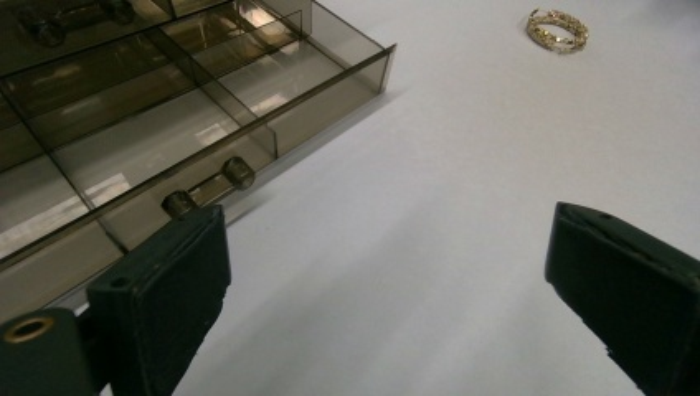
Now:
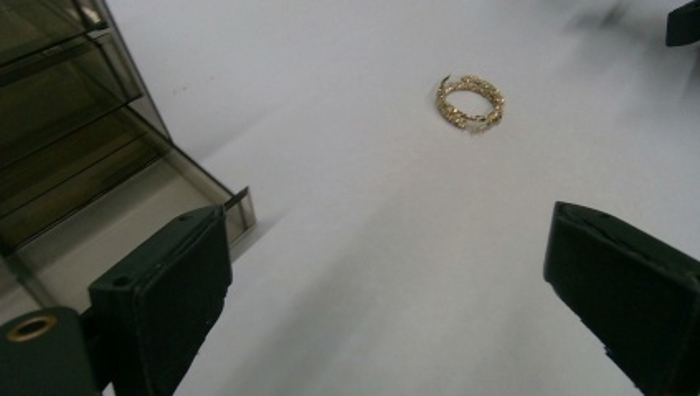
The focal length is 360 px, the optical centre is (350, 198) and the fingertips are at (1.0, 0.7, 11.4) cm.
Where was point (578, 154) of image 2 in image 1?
[657, 77]
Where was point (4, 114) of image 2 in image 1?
out of view
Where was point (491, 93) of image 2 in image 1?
[575, 26]
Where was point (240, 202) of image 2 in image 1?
[388, 55]
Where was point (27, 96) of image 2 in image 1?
out of view
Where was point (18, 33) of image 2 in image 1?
out of view
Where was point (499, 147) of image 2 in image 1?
[584, 67]
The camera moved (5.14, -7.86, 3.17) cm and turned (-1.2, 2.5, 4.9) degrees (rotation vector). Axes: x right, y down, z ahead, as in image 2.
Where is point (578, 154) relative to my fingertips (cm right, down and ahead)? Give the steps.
Same point in image 1: (657, 77)
Lens distortion: small
Corrected for the turn = (657, 77) rotated by (1.2, -2.5, -4.9) degrees = (622, 48)
Parallax in y = 48 - 154 = -106 px
Pixels from centre = 48 - 198 = -150 px
Depth = (focal length · move down - pixels from centre · move ahead) / parallax = (360 · (-7.86) - (-150) · 3.17) / (-106) = (-2829.6 - (-475.5)) / (-106) = -2354.1 / (-106) = 22.2 cm
Right of the camera ≈ 14.2 cm
Down from the camera ≈ -2.8 cm
From the fingertips = (right, down, depth) - fingertips = (14.2, -2.8, 22.2) - (1.0, 0.7, 11.4) = (13.2, -3.5, 10.8) cm
Between the fingers? no
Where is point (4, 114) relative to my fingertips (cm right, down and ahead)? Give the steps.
Same point in image 1: out of view, so can't triangulate
Depth by eye ≈ 12.6 cm
Right of the camera = (x - centre x) · depth / focal length = (4 - 350) · 12.6 / 360 = -12.1 cm
Down from the camera = (y - centre y) · depth / focal length = (114 - 198) · 12.6 / 360 = -2.9 cm
From the fingertips = (right, down, depth) - fingertips = (-12.1, -2.9, 12.6) - (1.0, 0.7, 11.4) = (-13.1, -3.6, 1.2) cm
Between the fingers? no
